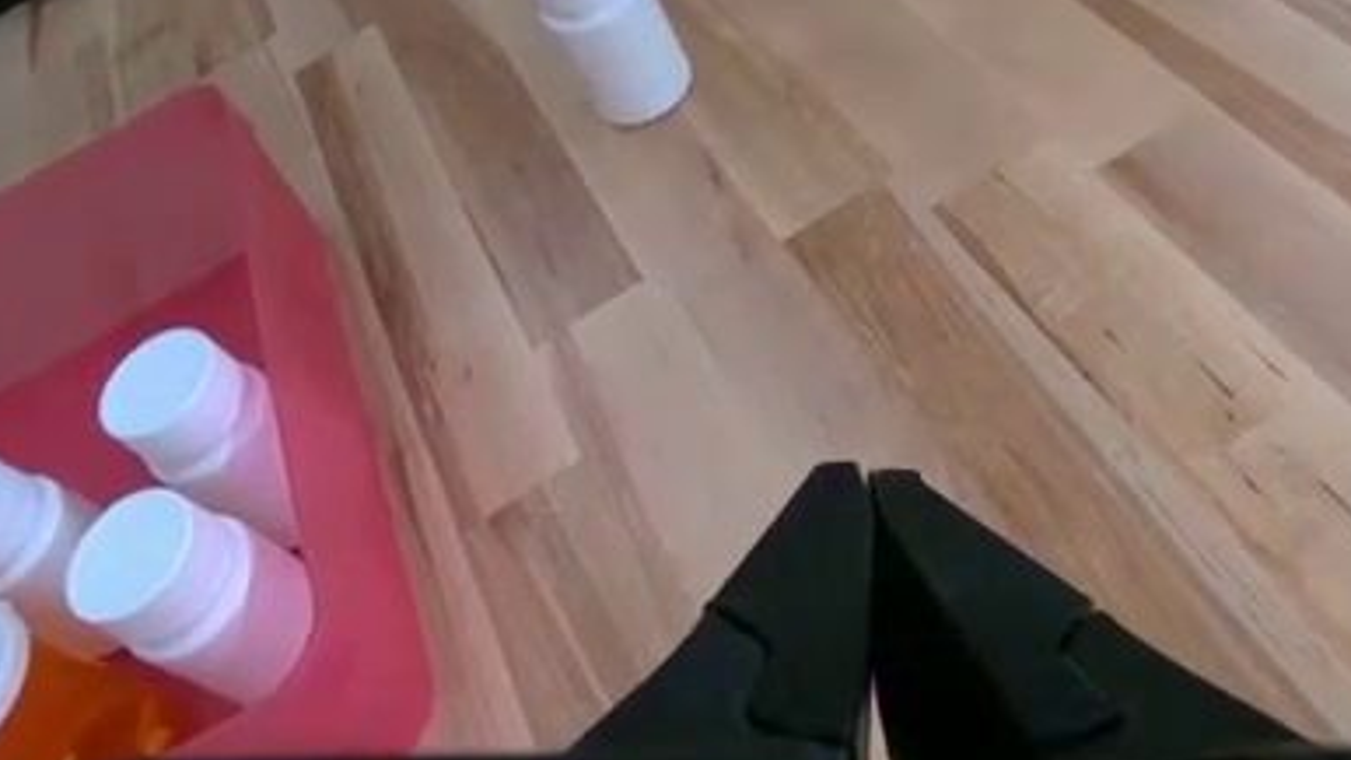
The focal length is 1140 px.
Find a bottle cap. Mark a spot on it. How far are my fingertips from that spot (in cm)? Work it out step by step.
Where the fingertips would meet: at (880, 505), depth ≈ 10.9 cm
Bottle cap: at (173, 397), depth ≈ 30.6 cm
Forward = object depth − fingertip depth = 30.6 − 10.9 = 19.7 cm
Right of the fingertips ≈ -17.3 cm
Down from the fingertips ≈ 0.5 cm
Straight-line distance = √(forward² + right² + down²) = √(19.7² + (-17.3)² + 0.5²) = 26.2 cm
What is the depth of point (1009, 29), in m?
0.394
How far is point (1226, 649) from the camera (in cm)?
25.7
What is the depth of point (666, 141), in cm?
41.4
